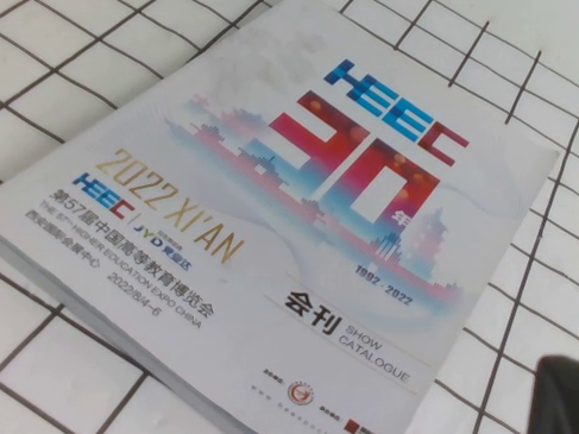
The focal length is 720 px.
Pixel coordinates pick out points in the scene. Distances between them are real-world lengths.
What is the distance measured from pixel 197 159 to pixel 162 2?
0.487 feet

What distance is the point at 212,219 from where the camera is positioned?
36.8 cm

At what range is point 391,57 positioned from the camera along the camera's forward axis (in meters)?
0.504

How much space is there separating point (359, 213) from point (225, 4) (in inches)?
7.69

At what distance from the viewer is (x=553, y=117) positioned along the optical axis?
54.6 cm

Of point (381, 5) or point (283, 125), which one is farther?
point (381, 5)

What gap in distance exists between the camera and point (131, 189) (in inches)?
14.25

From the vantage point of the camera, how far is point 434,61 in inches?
21.32

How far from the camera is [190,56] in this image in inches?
18.00

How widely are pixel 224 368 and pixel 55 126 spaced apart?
6.52 inches

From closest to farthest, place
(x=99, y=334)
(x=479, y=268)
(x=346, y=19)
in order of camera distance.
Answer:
1. (x=99, y=334)
2. (x=479, y=268)
3. (x=346, y=19)

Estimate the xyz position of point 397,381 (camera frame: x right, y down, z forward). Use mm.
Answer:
(51, 78, 342)

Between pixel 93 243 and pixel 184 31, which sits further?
pixel 184 31

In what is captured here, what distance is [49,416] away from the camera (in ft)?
0.989

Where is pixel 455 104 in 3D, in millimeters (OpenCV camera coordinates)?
(114, -78, 494)

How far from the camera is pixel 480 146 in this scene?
18.67 inches

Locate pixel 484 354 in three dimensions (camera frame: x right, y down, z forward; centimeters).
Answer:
(10.6, 7.5, 39.1)

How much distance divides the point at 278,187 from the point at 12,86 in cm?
15.5

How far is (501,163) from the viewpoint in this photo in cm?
47.1

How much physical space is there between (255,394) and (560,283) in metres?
0.222

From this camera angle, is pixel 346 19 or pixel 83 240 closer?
pixel 83 240

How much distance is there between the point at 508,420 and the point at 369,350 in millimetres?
87

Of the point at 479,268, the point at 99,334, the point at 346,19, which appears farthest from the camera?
the point at 346,19
